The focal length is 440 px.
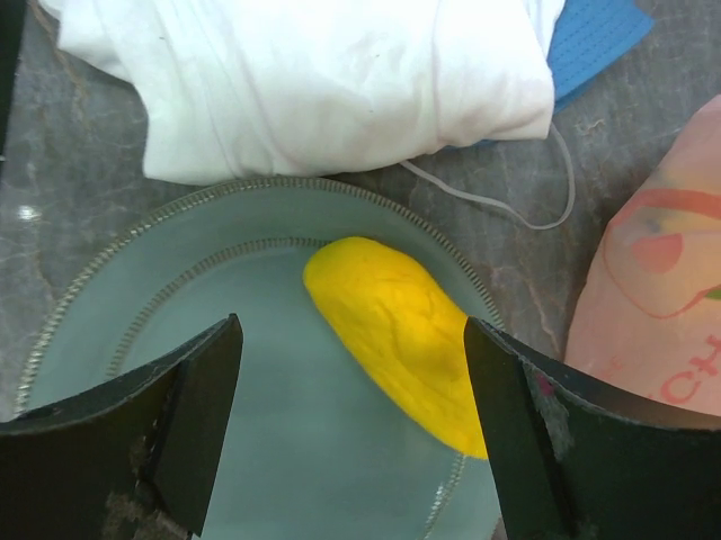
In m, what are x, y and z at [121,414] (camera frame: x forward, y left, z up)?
(0.076, 0.041, -0.025)

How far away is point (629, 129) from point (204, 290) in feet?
0.916

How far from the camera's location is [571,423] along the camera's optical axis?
0.077m

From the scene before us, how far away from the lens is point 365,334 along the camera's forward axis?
177mm

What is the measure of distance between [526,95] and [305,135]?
10.9 centimetres

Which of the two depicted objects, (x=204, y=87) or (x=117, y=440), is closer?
(x=117, y=440)

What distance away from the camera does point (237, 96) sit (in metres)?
0.182

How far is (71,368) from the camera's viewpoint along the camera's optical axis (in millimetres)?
173

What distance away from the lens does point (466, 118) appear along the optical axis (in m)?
0.207

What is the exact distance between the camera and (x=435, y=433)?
0.593 ft

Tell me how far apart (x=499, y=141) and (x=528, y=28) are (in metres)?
0.063

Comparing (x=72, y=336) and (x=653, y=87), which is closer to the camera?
(x=72, y=336)

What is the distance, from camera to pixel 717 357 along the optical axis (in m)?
0.177

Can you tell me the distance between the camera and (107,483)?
0.231ft

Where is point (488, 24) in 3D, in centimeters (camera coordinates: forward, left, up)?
(20.2, -6.0, 11.4)

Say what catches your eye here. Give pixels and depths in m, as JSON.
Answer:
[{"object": "grey-green round plate", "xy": [136, 293], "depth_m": 0.182}, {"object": "yellow oblong fruit", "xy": [394, 326], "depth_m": 0.171}]

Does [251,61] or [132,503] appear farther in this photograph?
[251,61]

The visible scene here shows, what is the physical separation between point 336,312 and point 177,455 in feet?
0.310
